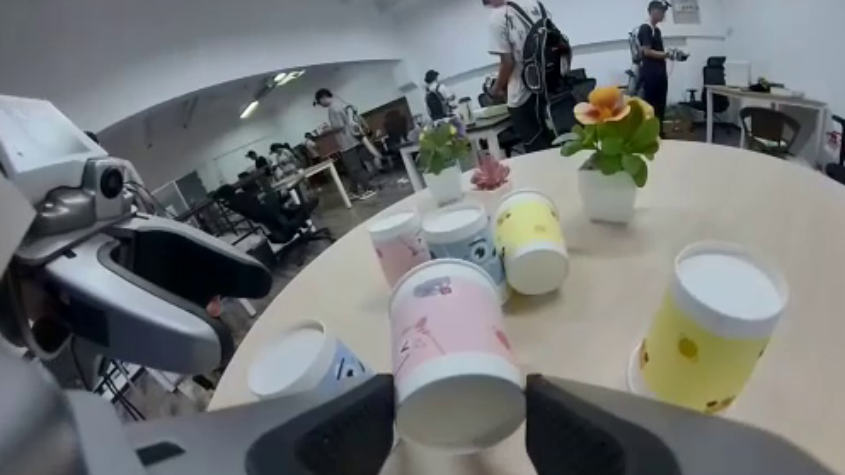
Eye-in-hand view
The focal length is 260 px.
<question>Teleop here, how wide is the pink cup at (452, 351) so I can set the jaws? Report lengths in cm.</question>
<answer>4.8 centimetres wide.</answer>
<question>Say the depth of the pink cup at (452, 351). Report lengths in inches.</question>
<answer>Looks like 3.6 inches.</answer>
